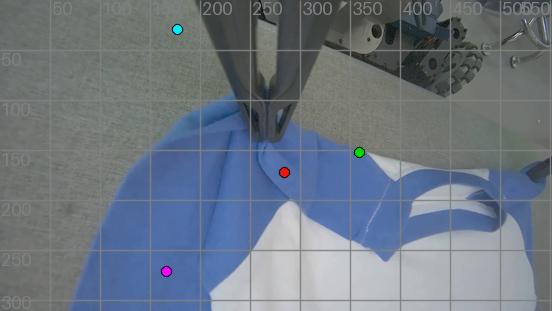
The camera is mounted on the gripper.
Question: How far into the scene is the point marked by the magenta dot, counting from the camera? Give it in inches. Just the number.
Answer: 4.6

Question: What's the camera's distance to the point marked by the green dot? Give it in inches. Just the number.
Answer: 6.1

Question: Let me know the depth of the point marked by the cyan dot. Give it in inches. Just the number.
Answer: 5.0

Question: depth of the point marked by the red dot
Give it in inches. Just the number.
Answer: 4.9

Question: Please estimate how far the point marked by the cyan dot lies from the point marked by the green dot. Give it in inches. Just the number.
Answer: 5.7

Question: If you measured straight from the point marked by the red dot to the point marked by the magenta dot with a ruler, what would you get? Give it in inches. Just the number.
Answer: 3.4

